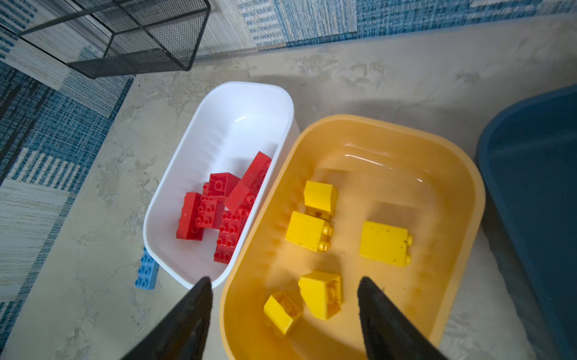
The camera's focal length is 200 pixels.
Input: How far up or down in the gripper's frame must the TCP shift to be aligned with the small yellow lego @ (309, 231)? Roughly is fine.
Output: 0.06 meters down.
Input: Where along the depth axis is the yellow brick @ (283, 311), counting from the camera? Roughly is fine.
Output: 0.21 meters.
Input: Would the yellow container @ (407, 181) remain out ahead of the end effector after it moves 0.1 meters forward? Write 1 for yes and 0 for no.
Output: 1
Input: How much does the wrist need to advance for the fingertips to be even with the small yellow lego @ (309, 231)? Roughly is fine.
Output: 0.11 meters.
